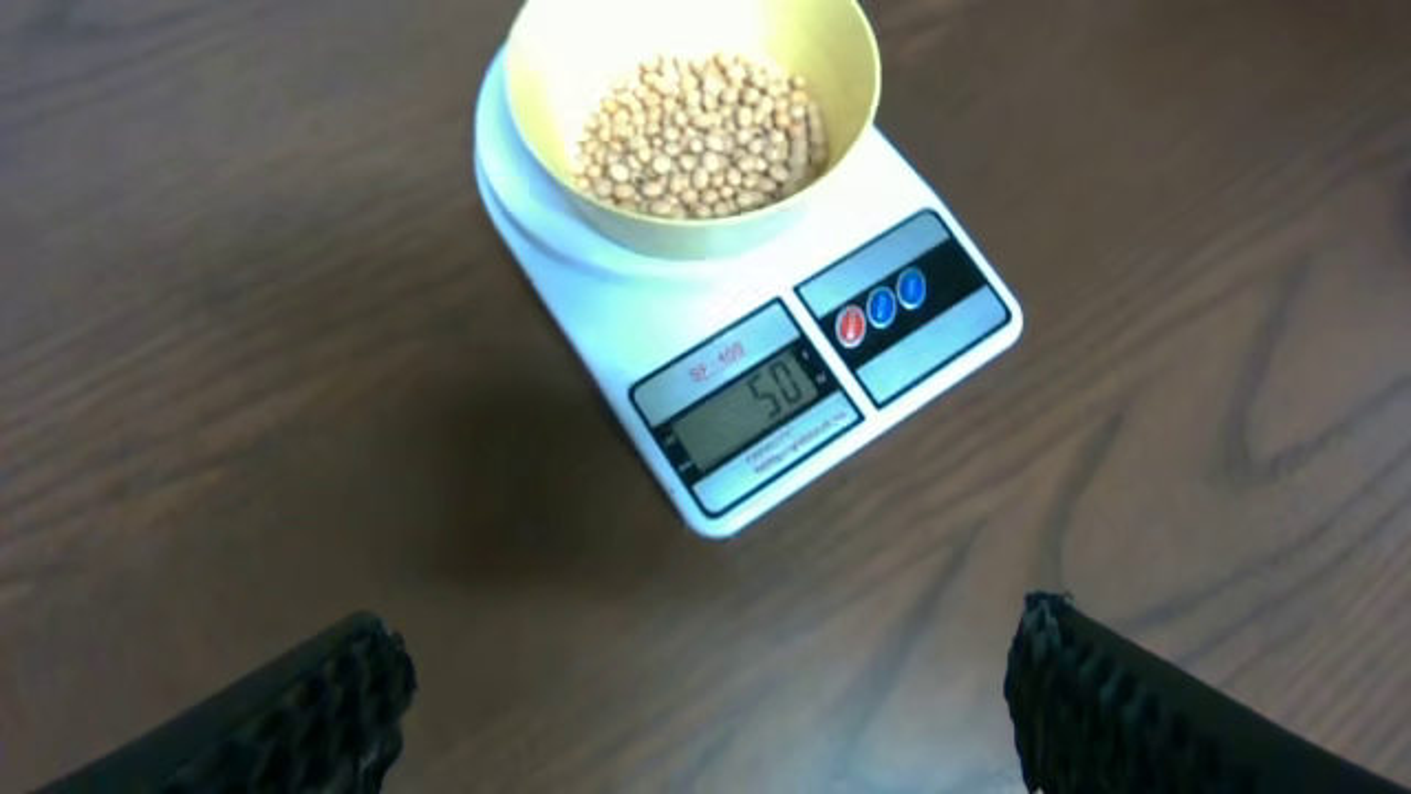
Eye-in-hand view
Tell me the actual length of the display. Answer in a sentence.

Tip to tip, the display measures about 5.1 cm.

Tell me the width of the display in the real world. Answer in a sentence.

For the display, the width is 2.0 cm.

